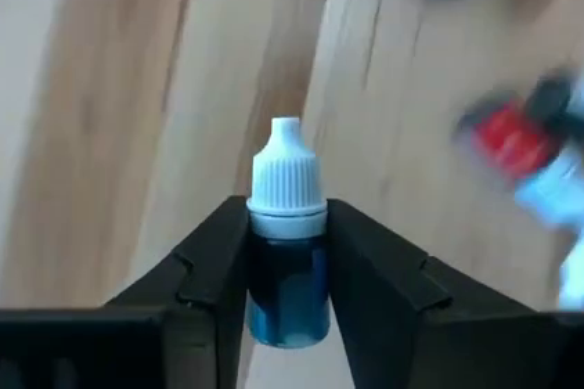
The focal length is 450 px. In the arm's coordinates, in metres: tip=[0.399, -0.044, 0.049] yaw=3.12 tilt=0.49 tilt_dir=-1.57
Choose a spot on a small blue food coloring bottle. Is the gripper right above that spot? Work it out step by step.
Small blue food coloring bottle: at (288, 285)
Where the gripper would land: (293, 222)
Gap right in the image ≈ -0.003 m
Gap up in the image ≈ -0.013 m
Image right, in the arm's axes = (cos(yaw), sin(yaw)) = (cos(3.12), sin(3.12)) = (-1.000, 0.022)
Image up, in the arm's axes = (-sin(yaw), cos(yaw)) = (-0.022, -1.000)
Move = gap right · image right + gap up · image up = -0.003 · (-1.000, 0.022) + (-0.013) · (-0.022, -1.000) = (0.003, 0.013) m
Target = tip + move = (0.399, -0.044) + (0.003, 0.013) = (0.402, -0.031) m
Distance to move = √(0.003² + 0.013²) = 0.013 m
Lined up (within 0.02 m)? 0.013 < 0.02, so yes
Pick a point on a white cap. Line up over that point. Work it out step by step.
White cap: at (288, 179)
Where the gripper would land: (293, 222)
Gap right in the image ≈ -0.002 m
Gap up in the image ≈ 0.009 m
Image right, in the arm's axes = (cos(yaw), sin(yaw)) = (cos(3.12), sin(3.12)) = (-1.000, 0.022)
Image up, in the arm's axes = (-sin(yaw), cos(yaw)) = (-0.022, -1.000)
Move = gap right · image right + gap up · image up = -0.002 · (-1.000, 0.022) + 0.009 · (-0.022, -1.000) = (0.002, -0.009) m
Target = tip + move = (0.399, -0.044) + (0.002, -0.009) = (0.401, -0.053) m
Distance to move = √(0.002² + (-0.009)²) = 0.009 m
Lined up already (within 0.02 m)? 0.009 < 0.02, so yes
